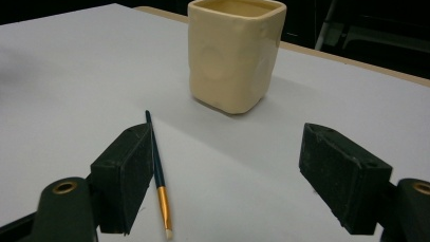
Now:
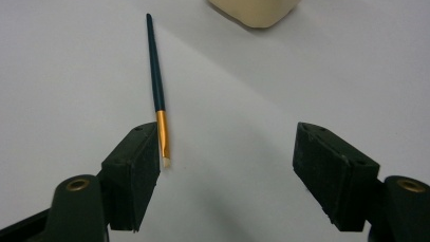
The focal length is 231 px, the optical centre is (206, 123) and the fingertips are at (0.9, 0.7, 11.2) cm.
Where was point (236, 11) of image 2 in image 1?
[217, 102]
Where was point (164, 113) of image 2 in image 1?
[164, 189]
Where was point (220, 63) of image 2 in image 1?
[209, 144]
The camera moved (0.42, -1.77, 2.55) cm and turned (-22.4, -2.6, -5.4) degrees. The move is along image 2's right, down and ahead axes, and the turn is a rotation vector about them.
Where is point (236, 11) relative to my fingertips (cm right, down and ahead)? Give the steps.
Match in image 1: (217, 102)
Lens distortion: small
Without the rotation = (217, 102) rotated by (22.4, 2.6, 5.4) degrees = (237, 4)
Disparity in y = 4 - 11 = -7 px, too small to triangulate
Depth ≈ 20.9 cm
Right of the camera = (x - centre x) × depth / focal length = (236 - 206) × 20.9 / 231 = 2.7 cm
Down from the camera = (y - centre y) × depth / focal length = (11 - 123) × 20.9 / 231 = -10.1 cm
From the fingertips = (right, down, depth) - fingertips = (2.7, -10.1, 20.9) - (0.9, 0.7, 11.2) = (1.8, -10.8, 9.7) cm
Between the fingers? no
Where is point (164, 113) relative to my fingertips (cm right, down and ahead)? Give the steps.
Match in image 1: (164, 189)
Lens distortion: small
Without the rotation = (164, 189) rotated by (22.4, 2.6, 5.4) degrees = (174, 93)
Disparity in y = 93 - 113 = -20 px
Pixels from centre = 93 - 123 = -30 px
Depth = (focal length × move down - pixels from centre × move ahead) / disparity = (231 × (-1.77) - (-30) × 2.55) / (-20) = (-408.87 - (-76.5)) / (-20) = -332.37 / (-20) = 16.6 cm
Right of the camera = (x - centre x) × depth / focal length = (164 - 206) × 16.6 / 231 = -3.0 cm
Down from the camera = (y - centre y) × depth / focal length = (113 - 123) × 16.6 / 231 = -0.7 cm
From the fingertips = (right, down, depth) - fingertips = (-3.0, -0.7, 16.6) - (0.9, 0.7, 11.2) = (-3.9, -1.4, 5.4) cm
Between the fingers? no
